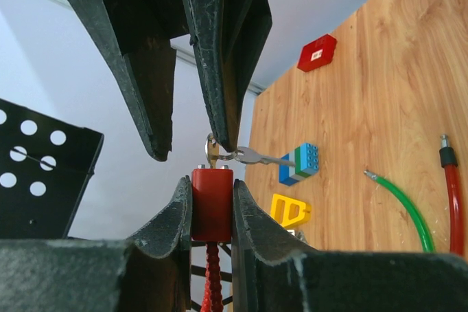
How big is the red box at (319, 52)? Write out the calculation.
Actual size ≈ 10.7 cm
Edges: (297, 64), (335, 44)
Apparent size = sqrt((335 - 297)^2 + (64 - 44)^2) = 43 px
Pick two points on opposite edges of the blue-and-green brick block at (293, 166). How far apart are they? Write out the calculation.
Actual size ≈ 10.1 cm
Edges: (279, 173), (318, 154)
Apparent size = sqrt((318 - 279)^2 + (173 - 154)^2) = 43 px
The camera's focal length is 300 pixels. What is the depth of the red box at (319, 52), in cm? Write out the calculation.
Distance = focal length * actual size / apparent size = 300 * 10.7 / 43 = 74.7 cm
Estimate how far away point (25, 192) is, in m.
0.453
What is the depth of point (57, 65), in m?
0.812
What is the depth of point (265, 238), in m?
0.082
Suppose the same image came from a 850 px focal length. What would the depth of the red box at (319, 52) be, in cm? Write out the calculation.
Distance = focal length * actual size / apparent size = 850 * 10.7 / 43 = 211.5 cm
